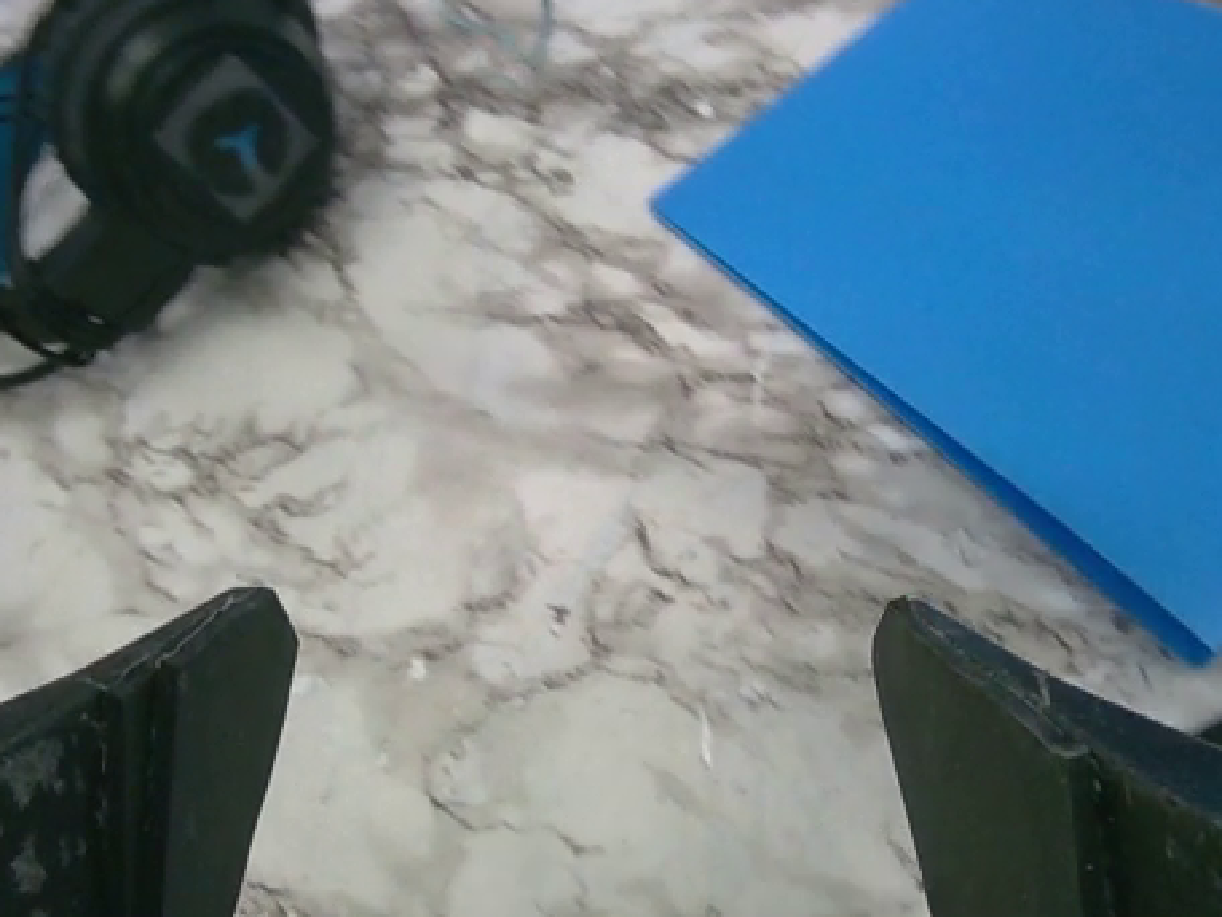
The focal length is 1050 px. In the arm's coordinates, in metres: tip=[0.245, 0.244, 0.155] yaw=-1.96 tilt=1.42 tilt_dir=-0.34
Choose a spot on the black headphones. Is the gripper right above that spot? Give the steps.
Black headphones: pixel (167, 76)
Where the gripper would land: (756, 841)
Offset right in the picture: about -0.158 m
Offset up in the picture: about 0.233 m
Picture right, in the arm's axes = (cos(yaw), sin(yaw)) = (cos(-1.96), sin(-1.96)) = (-0.379, -0.925)
Picture up, in the arm's axes = (-sin(yaw), cos(yaw)) = (0.925, -0.379)
Move = offset right * picture right + offset up * picture up = -0.158 * (-0.379, -0.925) + 0.233 * (0.925, -0.379) = (0.275, 0.058) m
Target = tip + move = (0.245, 0.244) + (0.275, 0.058) = (0.520, 0.302) m
Length of the move = sqrt(0.275^2 + 0.058^2) = 0.281 m
Lined up (within 0.02 m)? 0.281 >= 0.02, so no
